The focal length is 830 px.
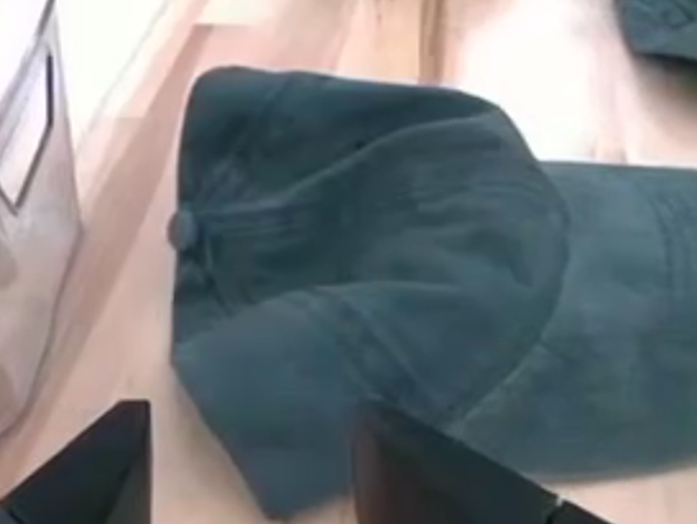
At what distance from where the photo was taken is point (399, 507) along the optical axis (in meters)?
0.09

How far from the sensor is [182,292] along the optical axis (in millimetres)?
314

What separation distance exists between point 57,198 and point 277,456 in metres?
0.18

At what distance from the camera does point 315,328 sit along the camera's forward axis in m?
0.27

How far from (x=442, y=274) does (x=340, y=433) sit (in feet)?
0.20

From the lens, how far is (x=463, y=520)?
7.4cm

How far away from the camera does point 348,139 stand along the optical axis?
31.8 centimetres

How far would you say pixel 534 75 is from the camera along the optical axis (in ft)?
1.50

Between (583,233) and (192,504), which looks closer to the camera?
(192,504)

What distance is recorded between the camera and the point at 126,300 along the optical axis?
1.061 feet

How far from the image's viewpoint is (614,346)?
11.02 inches

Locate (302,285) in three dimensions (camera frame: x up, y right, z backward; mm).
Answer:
(-8, -18, -303)

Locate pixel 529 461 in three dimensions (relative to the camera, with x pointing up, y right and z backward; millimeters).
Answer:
(-62, 55, -271)

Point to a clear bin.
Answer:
(1, 139)

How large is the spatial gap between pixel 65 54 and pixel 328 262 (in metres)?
0.26

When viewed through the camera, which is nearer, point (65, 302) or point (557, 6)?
point (65, 302)

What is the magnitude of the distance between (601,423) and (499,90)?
0.719 feet

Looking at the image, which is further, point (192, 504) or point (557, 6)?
point (557, 6)
